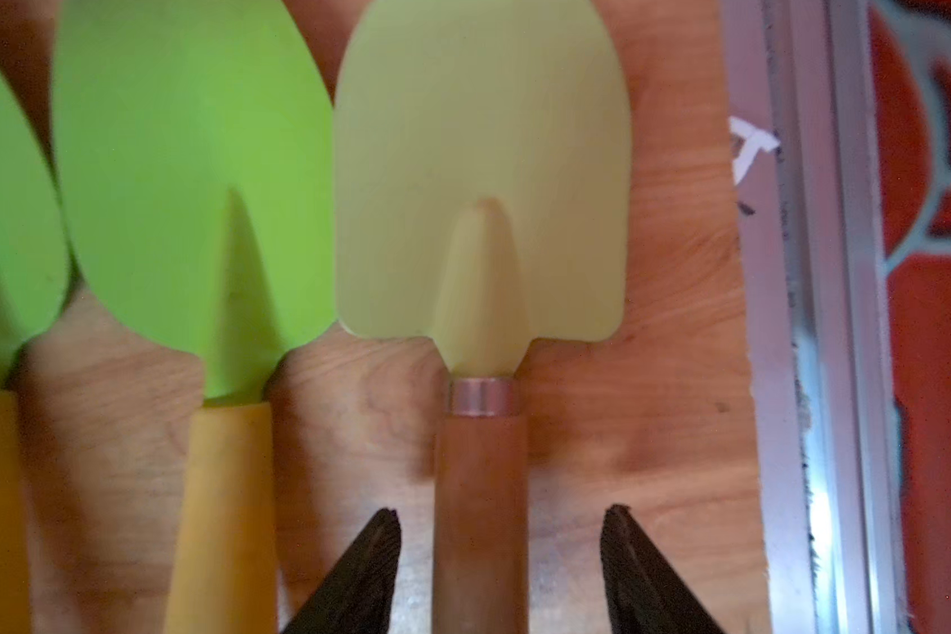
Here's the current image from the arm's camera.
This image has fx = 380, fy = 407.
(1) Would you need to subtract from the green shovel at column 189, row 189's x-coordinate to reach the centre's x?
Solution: No.
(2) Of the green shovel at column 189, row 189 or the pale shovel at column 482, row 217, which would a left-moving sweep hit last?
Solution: The green shovel.
